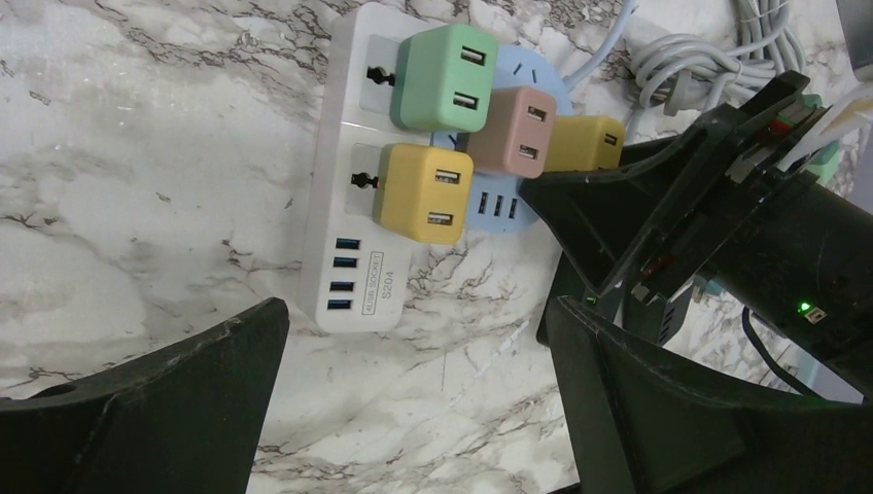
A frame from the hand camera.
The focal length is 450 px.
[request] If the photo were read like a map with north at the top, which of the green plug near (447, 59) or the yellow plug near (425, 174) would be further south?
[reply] the yellow plug
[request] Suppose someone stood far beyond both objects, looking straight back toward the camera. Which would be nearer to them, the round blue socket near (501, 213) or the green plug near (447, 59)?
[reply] the round blue socket
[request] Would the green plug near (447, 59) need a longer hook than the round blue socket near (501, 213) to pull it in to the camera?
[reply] no
